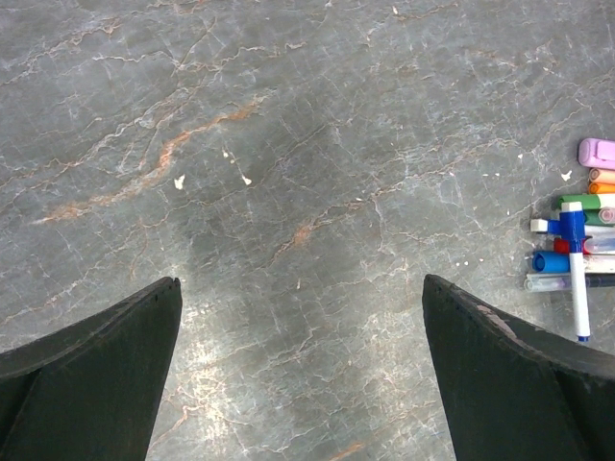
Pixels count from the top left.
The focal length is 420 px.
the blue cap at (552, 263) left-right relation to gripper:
right
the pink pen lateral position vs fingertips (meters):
right: 0.245
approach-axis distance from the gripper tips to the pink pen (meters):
0.179
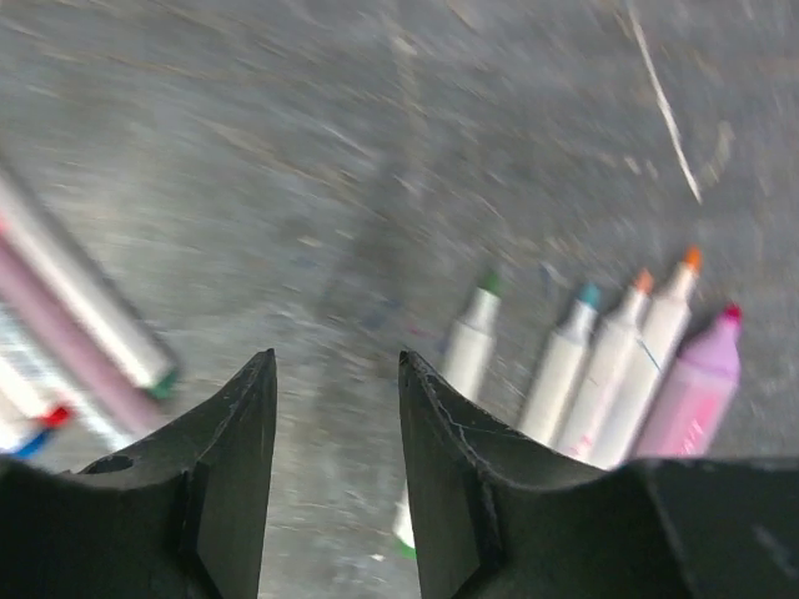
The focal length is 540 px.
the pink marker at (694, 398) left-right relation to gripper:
right
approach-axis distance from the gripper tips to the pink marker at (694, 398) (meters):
0.014
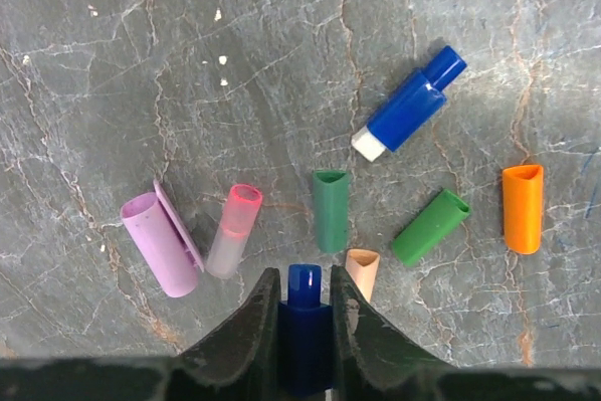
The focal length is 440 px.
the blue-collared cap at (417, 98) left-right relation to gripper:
right
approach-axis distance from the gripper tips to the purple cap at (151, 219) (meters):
0.019
